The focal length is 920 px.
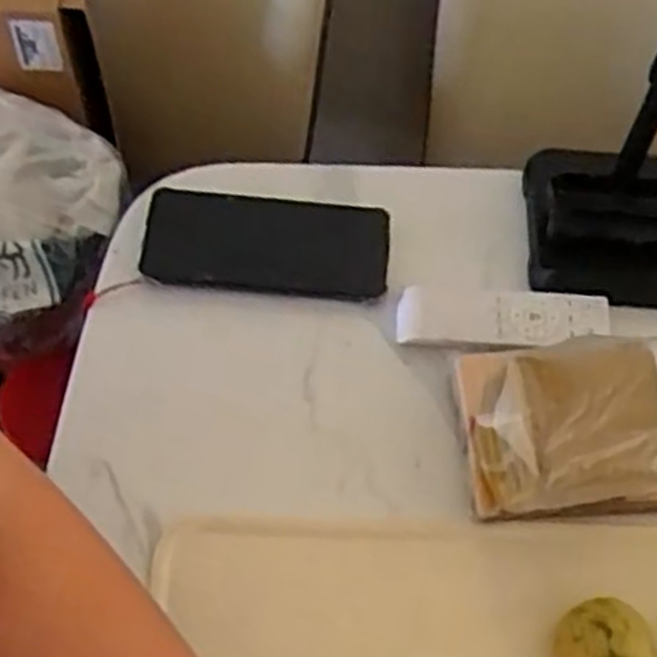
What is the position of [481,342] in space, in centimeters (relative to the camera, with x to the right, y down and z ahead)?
(9.7, 0.9, 58.0)

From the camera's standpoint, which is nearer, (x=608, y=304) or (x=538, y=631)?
(x=538, y=631)

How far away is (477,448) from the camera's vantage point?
1.736 ft

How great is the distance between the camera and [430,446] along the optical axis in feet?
1.821

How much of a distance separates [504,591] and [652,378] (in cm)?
14.5

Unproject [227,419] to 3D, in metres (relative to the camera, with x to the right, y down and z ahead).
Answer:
(-0.062, 0.057, 0.567)

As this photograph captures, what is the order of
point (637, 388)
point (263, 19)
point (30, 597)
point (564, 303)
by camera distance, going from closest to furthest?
point (30, 597), point (637, 388), point (564, 303), point (263, 19)

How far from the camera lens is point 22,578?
1.230ft

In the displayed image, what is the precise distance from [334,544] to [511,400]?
14.0cm

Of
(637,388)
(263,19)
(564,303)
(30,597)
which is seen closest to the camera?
(30,597)

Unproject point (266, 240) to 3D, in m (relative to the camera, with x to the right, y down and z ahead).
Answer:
(-0.041, -0.058, 0.621)

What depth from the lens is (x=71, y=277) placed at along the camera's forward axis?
0.639 metres

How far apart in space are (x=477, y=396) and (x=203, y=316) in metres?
0.183

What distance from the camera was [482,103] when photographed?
0.856 meters

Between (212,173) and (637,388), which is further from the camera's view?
(212,173)

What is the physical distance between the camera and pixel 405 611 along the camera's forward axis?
1.639 ft

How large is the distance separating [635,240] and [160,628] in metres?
0.401

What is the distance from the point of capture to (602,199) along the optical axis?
0.636m

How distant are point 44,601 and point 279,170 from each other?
366 mm

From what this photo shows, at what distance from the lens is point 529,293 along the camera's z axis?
1.959ft

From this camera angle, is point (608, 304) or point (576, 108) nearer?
point (608, 304)

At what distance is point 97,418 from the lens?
1.828ft

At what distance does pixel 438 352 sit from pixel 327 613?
0.592 feet
